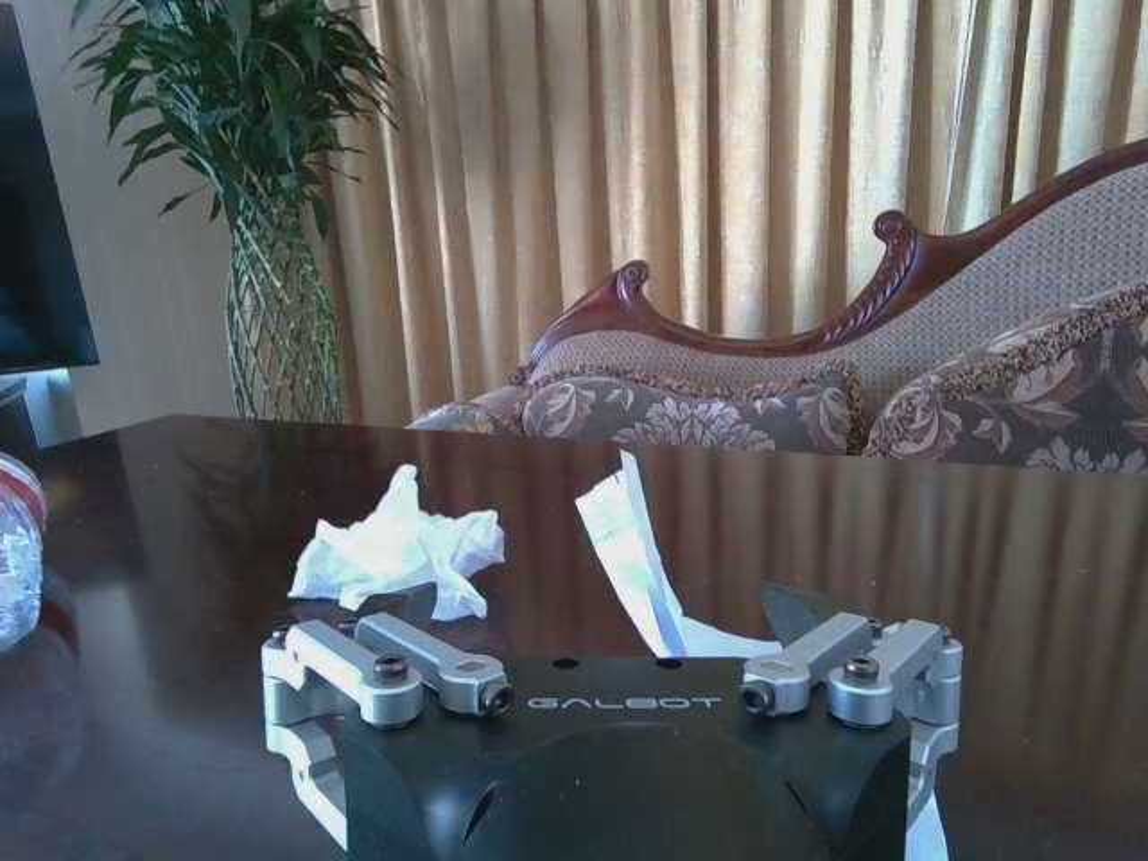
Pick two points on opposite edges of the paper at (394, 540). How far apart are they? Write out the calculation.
Actual size ≈ 7.5 cm
Opposite edges: (318, 524), (499, 562)
Apparent size = √((499 - 318)² + (562 - 524)²) = 185 px
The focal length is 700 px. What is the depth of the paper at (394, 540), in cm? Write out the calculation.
Distance from the camera = focal length × actual size / apparent size = 700 × 7.5 / 185 = 28.4 cm
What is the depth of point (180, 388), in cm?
259.5
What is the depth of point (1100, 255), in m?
1.248
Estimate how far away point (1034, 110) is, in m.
1.722
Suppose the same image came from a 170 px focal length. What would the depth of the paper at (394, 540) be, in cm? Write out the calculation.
Distance from the camera = focal length × actual size / apparent size = 170 × 7.5 / 185 = 6.9 cm
